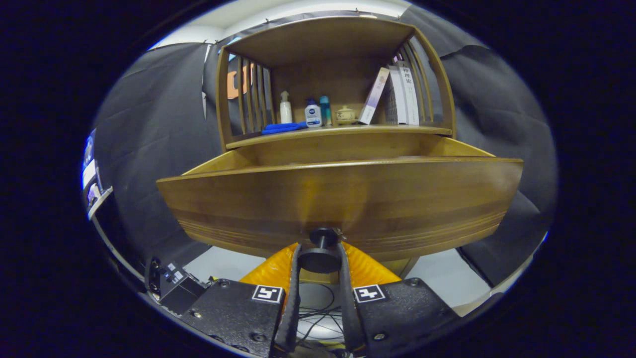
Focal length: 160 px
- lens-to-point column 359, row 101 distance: 544 mm.
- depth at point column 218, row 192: 135 mm.
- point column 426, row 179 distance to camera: 110 mm.
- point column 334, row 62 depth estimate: 470 mm.
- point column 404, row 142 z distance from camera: 360 mm.
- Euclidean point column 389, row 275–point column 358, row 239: 64 mm.
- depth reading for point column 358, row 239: 142 mm.
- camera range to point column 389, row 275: 79 mm.
